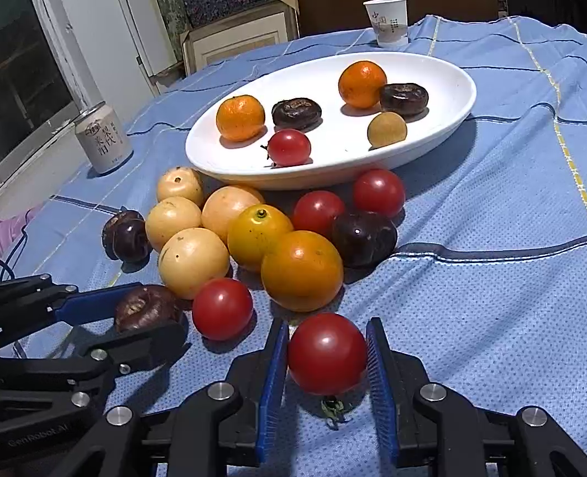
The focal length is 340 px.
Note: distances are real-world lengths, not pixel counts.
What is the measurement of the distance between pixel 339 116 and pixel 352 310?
0.679 ft

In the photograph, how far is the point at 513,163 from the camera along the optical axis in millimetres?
193

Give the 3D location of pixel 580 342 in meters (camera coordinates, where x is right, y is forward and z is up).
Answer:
(0.117, 0.099, -0.044)

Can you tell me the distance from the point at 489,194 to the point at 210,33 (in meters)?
1.647

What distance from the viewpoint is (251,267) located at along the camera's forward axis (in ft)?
0.580

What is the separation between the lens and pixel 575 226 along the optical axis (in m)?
0.139

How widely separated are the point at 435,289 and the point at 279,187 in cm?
11.3

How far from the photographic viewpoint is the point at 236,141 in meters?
0.306

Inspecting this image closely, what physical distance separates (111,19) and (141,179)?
1.436 metres

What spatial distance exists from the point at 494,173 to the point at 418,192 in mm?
53

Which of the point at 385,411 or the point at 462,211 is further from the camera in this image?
the point at 462,211

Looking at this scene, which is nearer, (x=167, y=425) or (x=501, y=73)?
(x=167, y=425)

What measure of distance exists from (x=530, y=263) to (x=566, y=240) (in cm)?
2.9

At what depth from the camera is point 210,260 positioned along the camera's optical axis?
180 millimetres

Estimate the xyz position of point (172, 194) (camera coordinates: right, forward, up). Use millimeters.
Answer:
(-92, 246, 33)

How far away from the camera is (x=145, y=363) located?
13.4 cm

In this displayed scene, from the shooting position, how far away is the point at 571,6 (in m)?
1.762

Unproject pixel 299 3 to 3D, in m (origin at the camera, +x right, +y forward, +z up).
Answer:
(0.001, 1.212, 1.010)

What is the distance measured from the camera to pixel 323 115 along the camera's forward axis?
0.310 m

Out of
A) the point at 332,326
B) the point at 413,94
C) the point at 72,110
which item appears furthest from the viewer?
the point at 72,110

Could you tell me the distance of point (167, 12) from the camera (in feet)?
4.598

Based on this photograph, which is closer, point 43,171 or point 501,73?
point 501,73

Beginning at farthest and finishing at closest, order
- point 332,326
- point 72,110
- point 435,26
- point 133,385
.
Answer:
point 72,110
point 435,26
point 133,385
point 332,326
